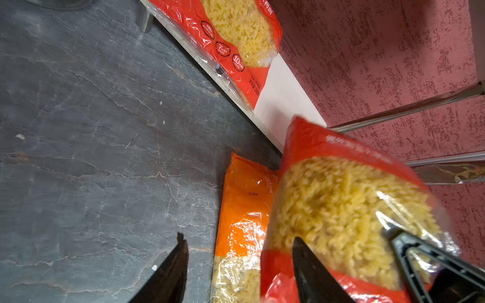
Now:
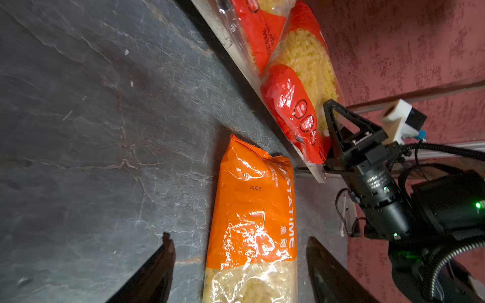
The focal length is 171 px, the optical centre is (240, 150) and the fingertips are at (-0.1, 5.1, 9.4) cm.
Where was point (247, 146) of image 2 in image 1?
[246, 161]
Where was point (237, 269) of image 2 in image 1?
[239, 258]
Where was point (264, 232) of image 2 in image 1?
[261, 230]
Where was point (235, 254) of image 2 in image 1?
[238, 246]
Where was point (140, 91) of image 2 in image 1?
[169, 126]
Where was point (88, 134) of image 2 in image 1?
[138, 156]
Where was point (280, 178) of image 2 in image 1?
[273, 186]
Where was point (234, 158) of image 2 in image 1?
[235, 171]
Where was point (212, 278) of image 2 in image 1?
[219, 263]
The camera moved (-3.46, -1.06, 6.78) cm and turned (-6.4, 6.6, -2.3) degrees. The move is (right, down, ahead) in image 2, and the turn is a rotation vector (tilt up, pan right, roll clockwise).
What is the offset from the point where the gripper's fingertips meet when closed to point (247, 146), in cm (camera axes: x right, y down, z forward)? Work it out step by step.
In image 1: (246, 161)
Lens distortion: small
Corrected for the turn = (246, 161) rotated by (6.4, -6.6, 2.3) degrees = (226, 142)
Disparity in x = 226 − 247 = -21 px
Pixels from centre = 226 − 240 = -14 px
Depth = (focal length × move right − pixels from centre × move ahead) ÷ disparity = (171 × (-3.46) − (-14) × 6.78) ÷ (-21) = (-591.66 − (-94.92)) ÷ (-21) = -496.74 ÷ (-21) = 23.7 cm
Right of the camera = (x − centre x) × depth ÷ focal length = (247 − 240) × 23.7 ÷ 171 = 1.0 cm
Down from the camera = (y − centre y) × depth ÷ focal length = (146 − 150) × 23.7 ÷ 171 = -0.6 cm
From the fingertips = (right, down, depth) − fingertips = (1.0, -0.6, 23.7) − (-0.1, 5.1, 9.4) = (1.1, -5.7, 14.3) cm
Between the fingers? no
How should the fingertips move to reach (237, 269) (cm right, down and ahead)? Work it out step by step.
In image 1: (239, 258)
Lens distortion: small
Corrected for the turn = (239, 258) rotated by (6.4, -6.6, 2.3) degrees = (216, 233)
Disparity in y = 233 − 269 = -36 px
Pixels from centre = 233 − 150 = 83 px
Depth = (focal length × move down − pixels from centre × move ahead) ÷ disparity = (171 × (-1.06) − 83 × 6.78) ÷ (-36) = (-181.26 − 562.74) ÷ (-36) = -744 ÷ (-36) = 20.7 cm
Right of the camera ≈ -0.4 cm
Down from the camera ≈ 13.5 cm
From the fingertips = (right, down, depth) − fingertips = (-0.4, 13.5, 20.7) − (-0.1, 5.1, 9.4) = (-0.3, 8.4, 11.3) cm
Between the fingers? no
